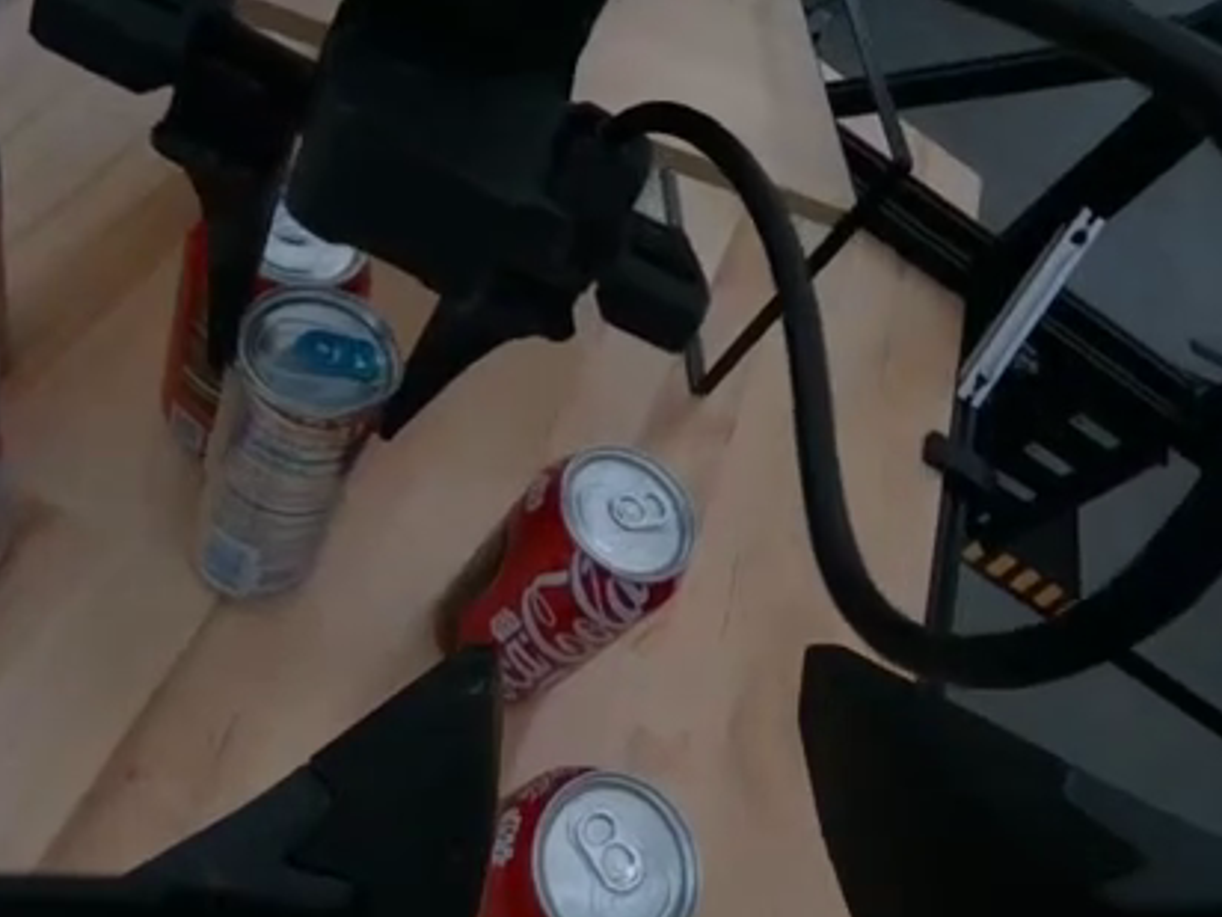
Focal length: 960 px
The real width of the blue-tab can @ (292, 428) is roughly 4.5 centimeters.
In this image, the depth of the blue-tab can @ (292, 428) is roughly 28.9 centimeters.
